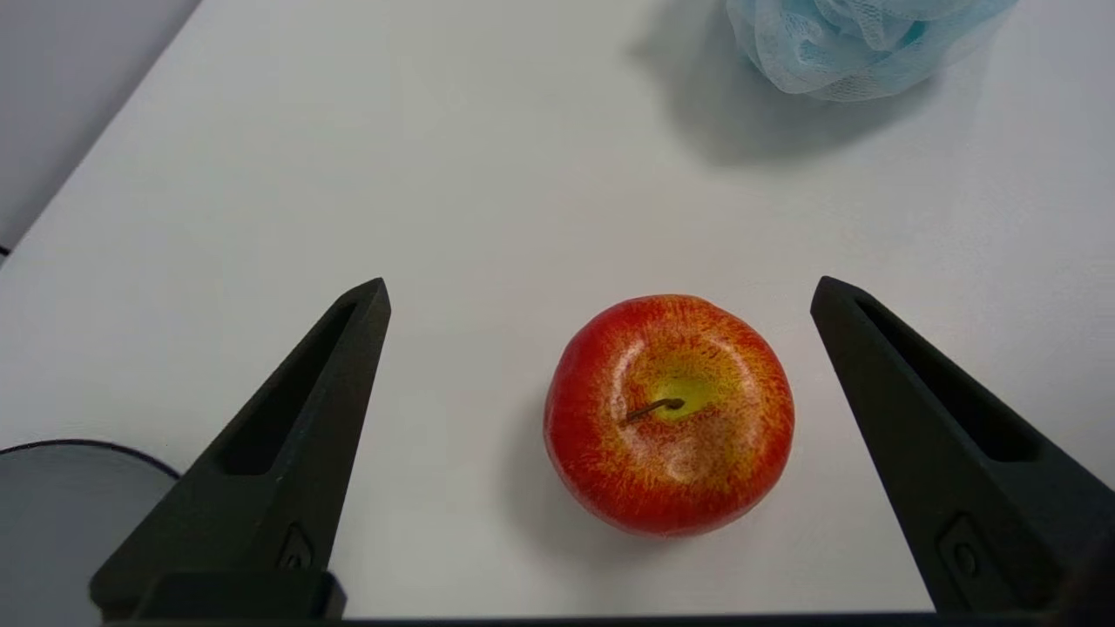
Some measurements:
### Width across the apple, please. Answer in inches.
2.9 in

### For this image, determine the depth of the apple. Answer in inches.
6.4 in

